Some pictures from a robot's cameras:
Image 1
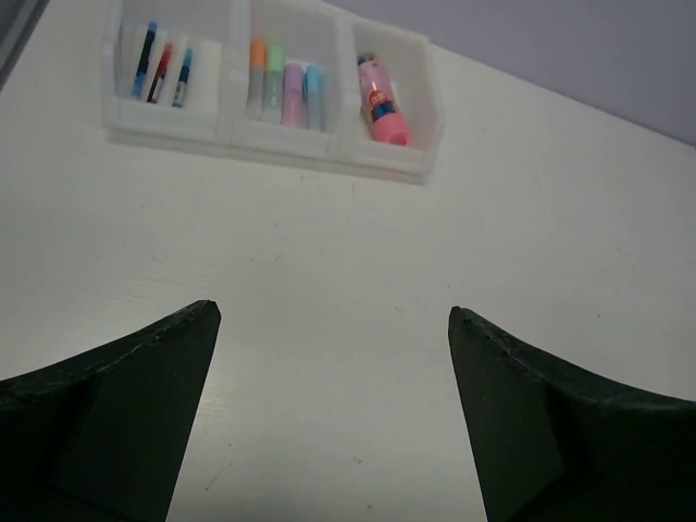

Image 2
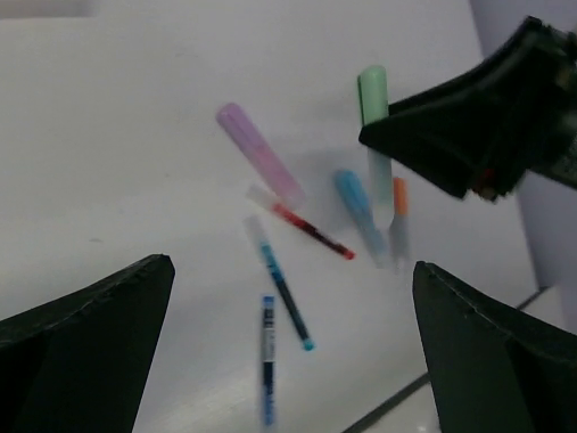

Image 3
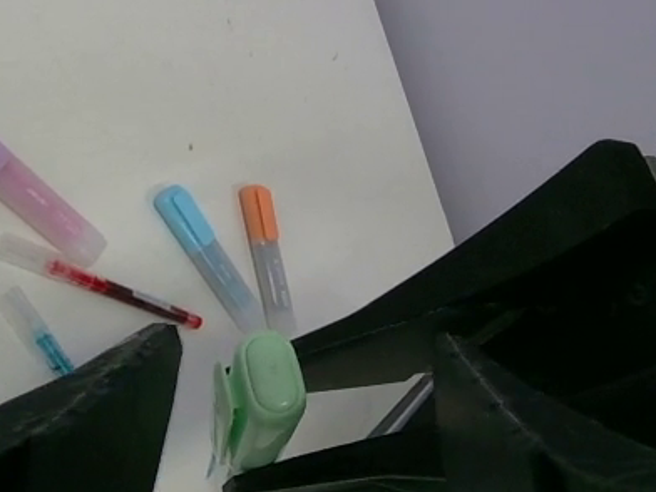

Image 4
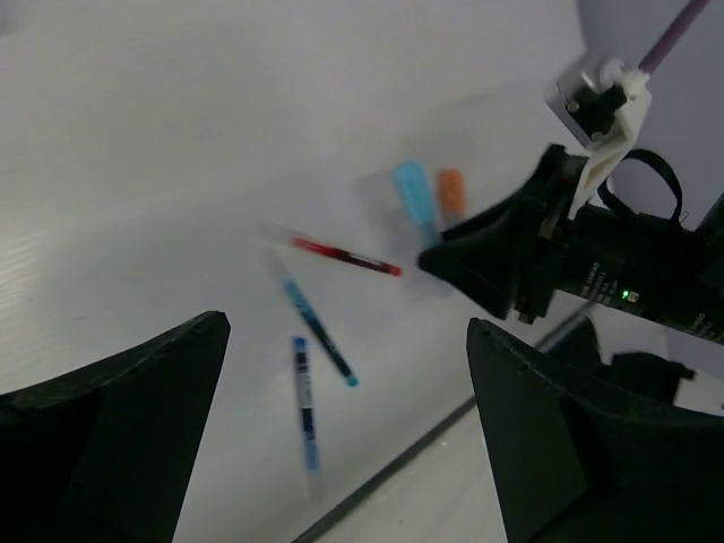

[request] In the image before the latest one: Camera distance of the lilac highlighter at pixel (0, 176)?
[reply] 34.8cm
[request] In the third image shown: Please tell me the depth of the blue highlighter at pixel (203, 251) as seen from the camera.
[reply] 45.3cm
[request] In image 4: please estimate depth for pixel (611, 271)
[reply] 25.1cm
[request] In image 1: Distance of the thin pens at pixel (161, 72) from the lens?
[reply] 47.1cm
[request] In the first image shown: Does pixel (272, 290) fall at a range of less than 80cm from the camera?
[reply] yes
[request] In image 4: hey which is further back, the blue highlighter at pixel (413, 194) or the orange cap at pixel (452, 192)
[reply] the orange cap
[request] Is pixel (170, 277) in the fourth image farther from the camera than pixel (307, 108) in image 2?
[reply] no
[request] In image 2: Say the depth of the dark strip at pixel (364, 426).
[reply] 45.9cm
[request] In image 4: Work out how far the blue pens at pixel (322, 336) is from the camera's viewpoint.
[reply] 37.9cm
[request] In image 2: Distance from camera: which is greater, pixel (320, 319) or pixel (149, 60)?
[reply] pixel (320, 319)
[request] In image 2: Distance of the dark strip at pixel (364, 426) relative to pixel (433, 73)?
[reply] 47.9cm
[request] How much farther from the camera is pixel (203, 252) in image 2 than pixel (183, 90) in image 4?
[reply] 6.5cm
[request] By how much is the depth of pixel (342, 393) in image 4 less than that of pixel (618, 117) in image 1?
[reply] 39.8cm
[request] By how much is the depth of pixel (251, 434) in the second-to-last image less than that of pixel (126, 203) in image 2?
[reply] 20.3cm
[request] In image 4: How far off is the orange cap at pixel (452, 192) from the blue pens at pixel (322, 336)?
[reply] 19.6cm
